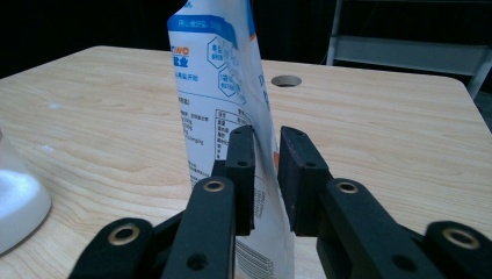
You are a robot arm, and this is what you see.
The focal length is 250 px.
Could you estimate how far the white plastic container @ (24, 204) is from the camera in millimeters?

195 millimetres.

